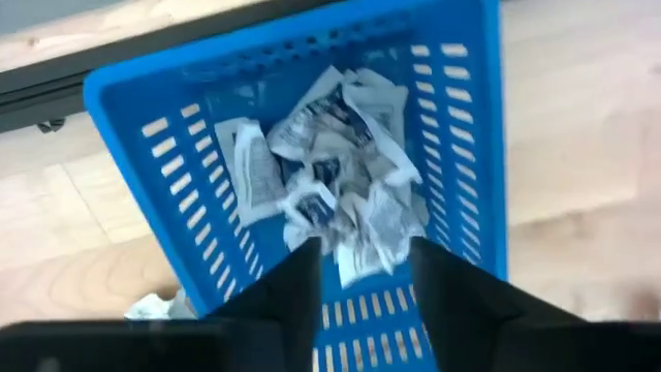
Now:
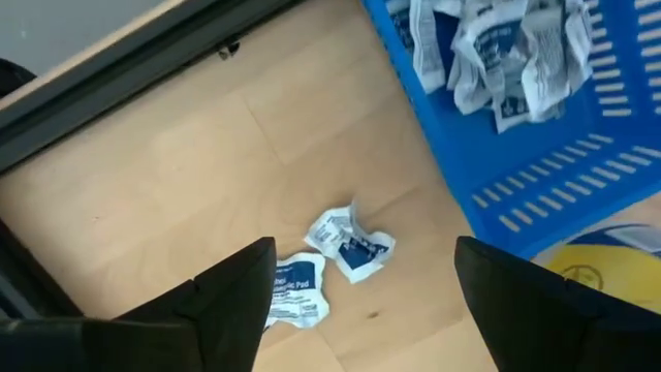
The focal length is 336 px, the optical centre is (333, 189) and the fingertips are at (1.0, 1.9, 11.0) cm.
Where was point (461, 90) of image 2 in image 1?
[290, 231]
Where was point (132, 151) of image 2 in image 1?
out of view
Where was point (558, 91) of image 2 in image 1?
[376, 262]
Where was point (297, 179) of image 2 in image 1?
[125, 259]
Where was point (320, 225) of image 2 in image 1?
[143, 304]
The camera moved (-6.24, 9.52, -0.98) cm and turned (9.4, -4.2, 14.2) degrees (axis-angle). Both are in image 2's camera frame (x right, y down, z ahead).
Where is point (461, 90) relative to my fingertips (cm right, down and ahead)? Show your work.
Same point in image 1: (290, 231)
Lens distortion: small
Corrected for the turn = (290, 231) rotated by (-9.4, 4.2, -14.2) degrees = (332, 294)
Shift in y = 294 − 90 = 204 px
Pixels from centre = 294 − 189 = 105 px
Depth = (focal length × move down − pixels from centre × move ahead) / shift = (336 × 9.52 − 105 × (-0.98)) / 204 = (3198.72 − (-102.9)) / 204 = 3301.62 / 204 = 16.2 cm
Right of the camera = (x − centre x) × depth / focal length = (461 − 333) × 16.2 / 336 = 6.2 cm
Down from the camera = (y − centre y) × depth / focal length = (90 − 189) × 16.2 / 336 = -4.8 cm
From the fingertips = (right, down, depth) − fingertips = (6.2, -4.8, 16.2) − (1.0, 1.9, 11.0) = (5.2, -6.7, 5.2) cm
Would closing now pinch that exact spot? no
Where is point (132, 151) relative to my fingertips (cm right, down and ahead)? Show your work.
Same point in image 1: out of view, so can't triangulate
Depth ≈ 17.5 cm
Right of the camera = (x − centre x) × depth / focal length = (132 − 333) × 17.5 / 336 = -10.5 cm
Down from the camera = (y − centre y) × depth / focal length = (151 − 189) × 17.5 / 336 = -2.0 cm
From the fingertips = (right, down, depth) − fingertips = (-10.5, -2.0, 17.5) − (1.0, 1.9, 11.0) = (-11.5, -3.9, 6.5) cm
Would closing now pinch that exact spot? no
